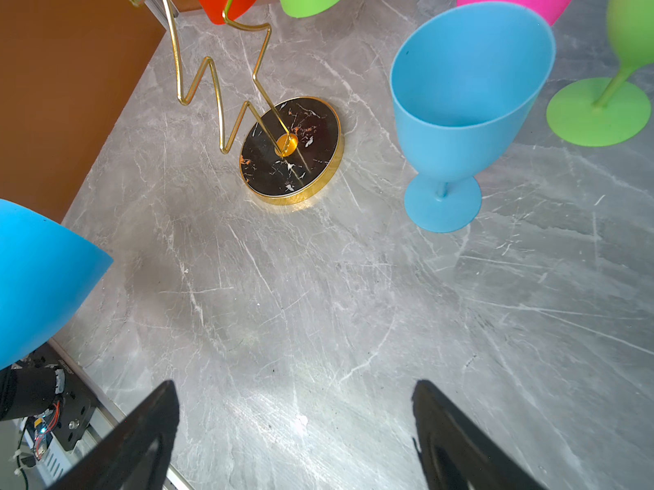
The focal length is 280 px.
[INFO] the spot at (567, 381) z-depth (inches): 9.8
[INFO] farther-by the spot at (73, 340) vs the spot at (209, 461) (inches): 4.6
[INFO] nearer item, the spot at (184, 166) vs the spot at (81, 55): spot at (184, 166)
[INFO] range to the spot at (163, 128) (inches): 20.2
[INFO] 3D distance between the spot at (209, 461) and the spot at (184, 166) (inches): 16.2
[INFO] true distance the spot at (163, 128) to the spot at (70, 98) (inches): 9.6
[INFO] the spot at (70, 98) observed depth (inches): 20.8
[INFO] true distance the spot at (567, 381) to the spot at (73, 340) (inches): 25.3
